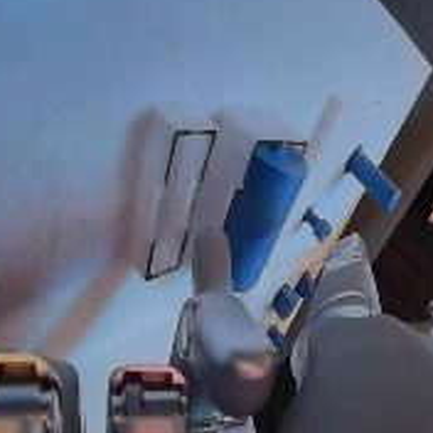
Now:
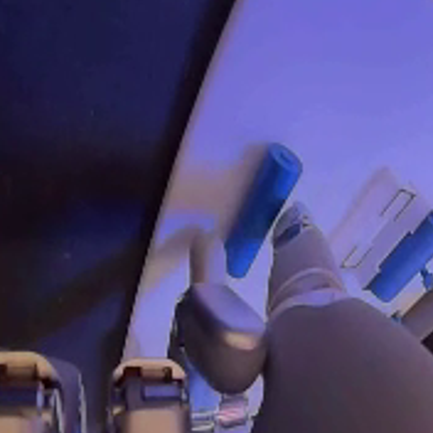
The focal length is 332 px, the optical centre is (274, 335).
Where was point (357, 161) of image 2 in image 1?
[80, 132]
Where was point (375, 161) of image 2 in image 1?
[118, 115]
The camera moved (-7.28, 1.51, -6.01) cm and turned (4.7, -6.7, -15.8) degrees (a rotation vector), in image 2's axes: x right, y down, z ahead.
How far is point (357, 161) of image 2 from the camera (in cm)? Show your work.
Same point in image 1: (80, 132)
Lens distortion: too large to triangulate
Depth ≈ 15.0 cm
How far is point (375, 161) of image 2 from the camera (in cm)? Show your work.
Same point in image 1: (118, 115)
Lens distortion: too large to triangulate
Depth ≈ 15.5 cm
